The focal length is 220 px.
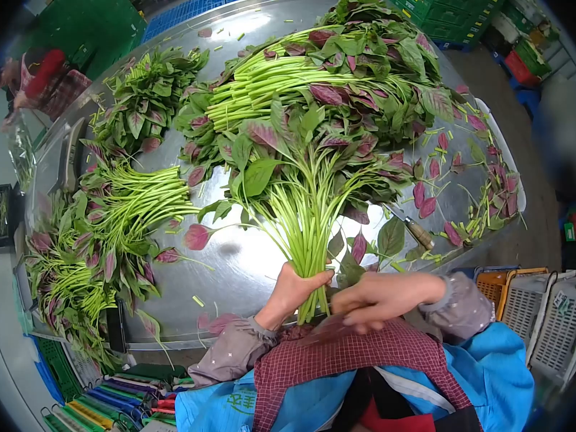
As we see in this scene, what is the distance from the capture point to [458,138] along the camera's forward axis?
1.505ft

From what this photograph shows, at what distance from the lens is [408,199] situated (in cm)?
45.6

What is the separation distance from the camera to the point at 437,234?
0.43 meters

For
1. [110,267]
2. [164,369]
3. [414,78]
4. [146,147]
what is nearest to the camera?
[414,78]

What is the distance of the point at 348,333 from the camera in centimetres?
24.1

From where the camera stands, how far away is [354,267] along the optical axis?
0.44 metres

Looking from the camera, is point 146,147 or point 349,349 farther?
point 146,147

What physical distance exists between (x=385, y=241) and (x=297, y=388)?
1.152ft

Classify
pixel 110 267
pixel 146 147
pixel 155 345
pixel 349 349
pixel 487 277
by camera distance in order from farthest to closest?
pixel 487 277 → pixel 146 147 → pixel 155 345 → pixel 110 267 → pixel 349 349

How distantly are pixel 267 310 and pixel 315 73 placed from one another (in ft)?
1.30

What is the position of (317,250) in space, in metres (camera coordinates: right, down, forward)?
(0.045, 0.052, 0.332)

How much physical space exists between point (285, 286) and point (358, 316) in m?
0.13

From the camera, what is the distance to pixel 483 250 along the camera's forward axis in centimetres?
37.4

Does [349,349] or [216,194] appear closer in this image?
[349,349]

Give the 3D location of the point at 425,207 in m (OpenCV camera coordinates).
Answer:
(0.319, -0.022, 0.442)

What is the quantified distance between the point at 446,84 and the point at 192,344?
1.04 m

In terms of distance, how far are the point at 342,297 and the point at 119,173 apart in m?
0.62

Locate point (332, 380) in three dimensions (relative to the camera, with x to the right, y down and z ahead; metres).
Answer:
(0.049, 0.173, 0.183)

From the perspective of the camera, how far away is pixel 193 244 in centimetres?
33.6

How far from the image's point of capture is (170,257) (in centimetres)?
46.4

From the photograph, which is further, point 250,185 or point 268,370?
point 250,185

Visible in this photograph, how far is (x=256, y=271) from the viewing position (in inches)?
18.13

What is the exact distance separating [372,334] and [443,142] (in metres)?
0.51
